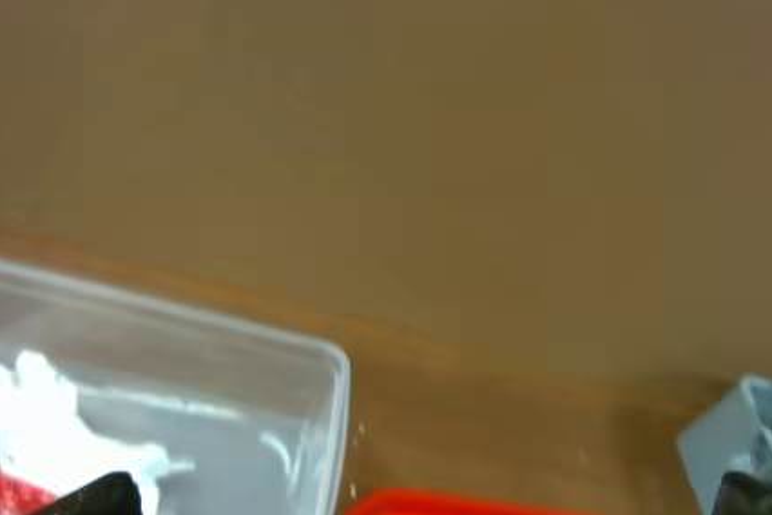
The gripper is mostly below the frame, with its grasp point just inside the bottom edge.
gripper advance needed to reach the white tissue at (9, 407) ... 25.2 centimeters
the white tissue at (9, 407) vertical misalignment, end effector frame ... 17.2 centimeters down
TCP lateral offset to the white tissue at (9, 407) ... 28.9 centimeters left
